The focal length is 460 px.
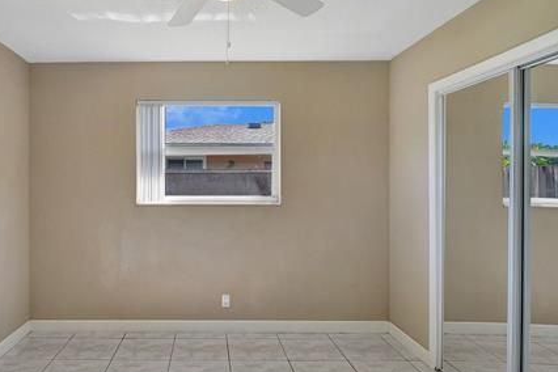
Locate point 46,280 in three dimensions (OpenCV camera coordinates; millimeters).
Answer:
(-2244, 914, 4089)

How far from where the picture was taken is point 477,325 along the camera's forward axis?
3361 millimetres

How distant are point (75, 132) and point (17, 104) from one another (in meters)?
0.58

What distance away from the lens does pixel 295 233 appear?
4.46m

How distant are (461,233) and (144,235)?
105 inches

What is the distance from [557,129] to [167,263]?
317cm

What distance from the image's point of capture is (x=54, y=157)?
4087 millimetres

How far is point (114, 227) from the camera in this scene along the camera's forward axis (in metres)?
4.19

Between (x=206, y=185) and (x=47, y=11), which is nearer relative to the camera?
(x=47, y=11)

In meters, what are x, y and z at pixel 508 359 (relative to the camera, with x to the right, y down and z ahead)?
(1.29, 1.00, 2.96)

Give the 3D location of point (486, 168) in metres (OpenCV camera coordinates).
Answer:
(1.30, -0.12, 3.23)

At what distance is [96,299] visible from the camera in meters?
4.17

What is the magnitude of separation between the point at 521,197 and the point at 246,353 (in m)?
2.36

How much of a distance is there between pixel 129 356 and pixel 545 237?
3.01 metres

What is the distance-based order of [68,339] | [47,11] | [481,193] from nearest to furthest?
[47,11] → [481,193] → [68,339]

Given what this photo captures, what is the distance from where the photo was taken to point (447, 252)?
3.64m

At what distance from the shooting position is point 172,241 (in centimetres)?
428

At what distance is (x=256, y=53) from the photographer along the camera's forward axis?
4.04m

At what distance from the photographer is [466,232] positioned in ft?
11.3

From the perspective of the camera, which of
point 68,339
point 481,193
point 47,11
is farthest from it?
point 68,339

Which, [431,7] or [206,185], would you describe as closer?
[431,7]

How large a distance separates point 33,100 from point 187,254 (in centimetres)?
212
